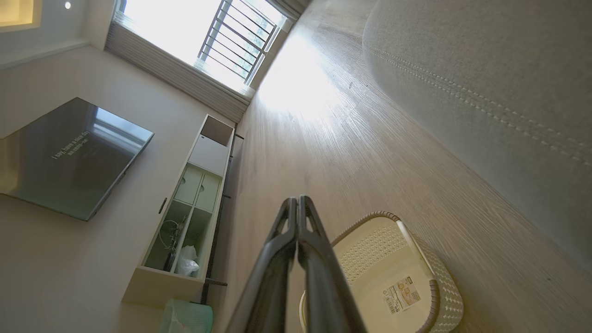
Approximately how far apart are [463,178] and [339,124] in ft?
1.962

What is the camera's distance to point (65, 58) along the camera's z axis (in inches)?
93.97

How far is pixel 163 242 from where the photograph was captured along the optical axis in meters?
1.413

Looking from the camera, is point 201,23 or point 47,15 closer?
point 47,15

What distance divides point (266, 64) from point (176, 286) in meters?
3.127

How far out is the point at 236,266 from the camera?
4.439 feet

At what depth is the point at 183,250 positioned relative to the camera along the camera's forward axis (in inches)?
55.37

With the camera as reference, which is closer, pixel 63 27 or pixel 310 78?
pixel 310 78

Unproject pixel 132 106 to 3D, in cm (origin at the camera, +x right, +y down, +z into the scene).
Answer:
(-177.9, -65.5, 245.5)

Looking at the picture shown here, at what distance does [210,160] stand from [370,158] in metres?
1.568

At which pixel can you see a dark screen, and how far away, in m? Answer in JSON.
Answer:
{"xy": [70, 157], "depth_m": 1.558}

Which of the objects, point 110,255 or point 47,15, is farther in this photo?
point 47,15

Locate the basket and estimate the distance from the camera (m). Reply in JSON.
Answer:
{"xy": [439, 296], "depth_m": 0.311}

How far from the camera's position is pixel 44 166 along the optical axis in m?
1.410

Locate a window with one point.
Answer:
(203, 32)

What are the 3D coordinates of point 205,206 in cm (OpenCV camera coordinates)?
(-63.3, 27.9, 159.9)

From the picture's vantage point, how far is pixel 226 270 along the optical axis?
1.459 metres

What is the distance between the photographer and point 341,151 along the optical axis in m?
0.934

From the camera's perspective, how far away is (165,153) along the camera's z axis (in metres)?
2.244

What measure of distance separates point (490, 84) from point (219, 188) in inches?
72.39
